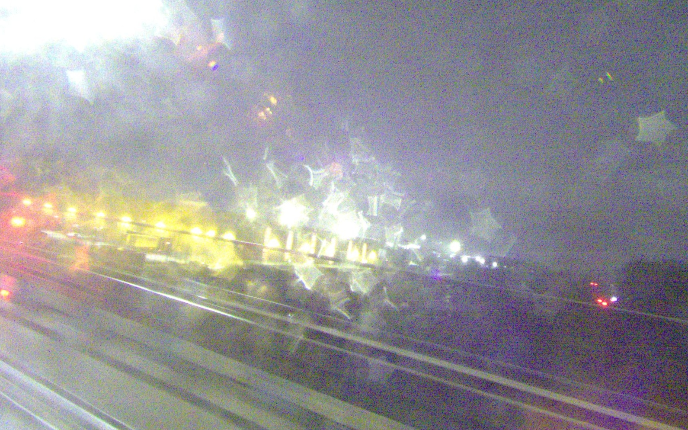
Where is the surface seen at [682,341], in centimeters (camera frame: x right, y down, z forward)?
(334, 120, 400)

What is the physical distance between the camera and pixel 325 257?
624 centimetres

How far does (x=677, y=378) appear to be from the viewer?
48.1 metres

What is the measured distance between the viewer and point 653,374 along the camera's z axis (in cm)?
4942

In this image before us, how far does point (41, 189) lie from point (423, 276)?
33.8 feet

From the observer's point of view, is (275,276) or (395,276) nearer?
(395,276)

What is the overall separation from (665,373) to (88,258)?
64.2 meters

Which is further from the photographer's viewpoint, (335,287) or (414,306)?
(335,287)

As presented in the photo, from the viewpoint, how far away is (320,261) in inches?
253

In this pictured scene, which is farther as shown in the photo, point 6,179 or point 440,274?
point 6,179

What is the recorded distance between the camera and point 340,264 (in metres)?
6.19

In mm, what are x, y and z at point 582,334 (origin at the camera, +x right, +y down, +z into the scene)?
(2528, 1220, 4360)

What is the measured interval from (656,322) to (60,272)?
5.98 meters

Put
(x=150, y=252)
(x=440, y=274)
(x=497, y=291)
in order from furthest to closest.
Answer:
(x=150, y=252)
(x=440, y=274)
(x=497, y=291)

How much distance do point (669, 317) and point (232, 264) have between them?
19.9ft

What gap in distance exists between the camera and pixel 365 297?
232 inches

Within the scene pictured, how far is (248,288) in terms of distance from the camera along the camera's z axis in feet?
23.3

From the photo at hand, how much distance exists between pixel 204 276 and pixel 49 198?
6.10 m

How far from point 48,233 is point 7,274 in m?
5.97

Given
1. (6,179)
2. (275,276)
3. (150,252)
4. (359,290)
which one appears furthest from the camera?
(6,179)

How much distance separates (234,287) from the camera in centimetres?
730

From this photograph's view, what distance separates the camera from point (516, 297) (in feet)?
15.9

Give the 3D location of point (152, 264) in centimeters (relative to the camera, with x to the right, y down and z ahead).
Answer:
(-366, 93, 839)
